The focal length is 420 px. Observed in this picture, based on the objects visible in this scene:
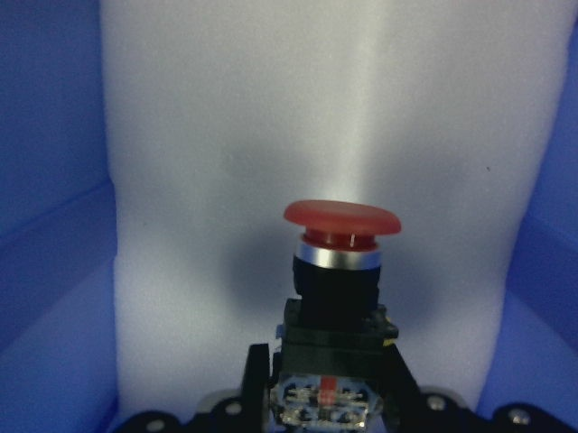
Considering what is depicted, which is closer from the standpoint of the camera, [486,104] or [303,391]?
[303,391]

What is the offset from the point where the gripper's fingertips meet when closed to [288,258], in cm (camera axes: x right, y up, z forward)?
(-1.3, 3.9, 2.4)

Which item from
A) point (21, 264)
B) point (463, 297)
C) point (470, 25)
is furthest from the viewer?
point (463, 297)

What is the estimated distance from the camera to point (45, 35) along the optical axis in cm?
12.6

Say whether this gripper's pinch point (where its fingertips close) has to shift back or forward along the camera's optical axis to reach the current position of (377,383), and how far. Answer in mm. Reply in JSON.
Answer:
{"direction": "back", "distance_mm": 29}

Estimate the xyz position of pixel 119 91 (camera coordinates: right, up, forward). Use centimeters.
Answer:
(-6.7, 4.9, 16.4)

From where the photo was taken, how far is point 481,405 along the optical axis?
0.200 meters

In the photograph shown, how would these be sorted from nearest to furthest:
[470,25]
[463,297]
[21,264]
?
[21,264] → [470,25] → [463,297]

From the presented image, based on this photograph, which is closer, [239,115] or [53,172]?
[53,172]

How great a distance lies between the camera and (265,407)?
0.126 metres

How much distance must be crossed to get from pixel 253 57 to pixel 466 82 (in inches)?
3.22

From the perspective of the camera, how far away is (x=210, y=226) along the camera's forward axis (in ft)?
0.592

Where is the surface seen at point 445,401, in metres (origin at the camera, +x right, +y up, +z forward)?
(0.041, -0.049, 0.111)

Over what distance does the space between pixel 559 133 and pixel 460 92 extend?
4.0 cm

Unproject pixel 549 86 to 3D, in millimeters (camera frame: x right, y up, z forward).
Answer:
(98, 50, 159)

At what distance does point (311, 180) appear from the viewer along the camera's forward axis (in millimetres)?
173

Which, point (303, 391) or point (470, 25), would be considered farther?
point (470, 25)

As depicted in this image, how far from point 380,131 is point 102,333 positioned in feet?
0.475

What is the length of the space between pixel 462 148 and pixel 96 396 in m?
0.185

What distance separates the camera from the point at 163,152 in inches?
6.75

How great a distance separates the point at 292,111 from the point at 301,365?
95 millimetres

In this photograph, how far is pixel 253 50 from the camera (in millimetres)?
159

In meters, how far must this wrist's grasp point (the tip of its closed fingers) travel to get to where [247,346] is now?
0.049

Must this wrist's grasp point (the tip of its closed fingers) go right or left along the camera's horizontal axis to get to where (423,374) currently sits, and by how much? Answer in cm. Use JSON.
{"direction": "right", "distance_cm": 5.1}

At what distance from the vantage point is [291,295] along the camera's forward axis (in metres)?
0.189

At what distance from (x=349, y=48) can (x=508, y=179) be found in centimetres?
8.3

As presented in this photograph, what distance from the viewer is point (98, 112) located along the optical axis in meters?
0.162
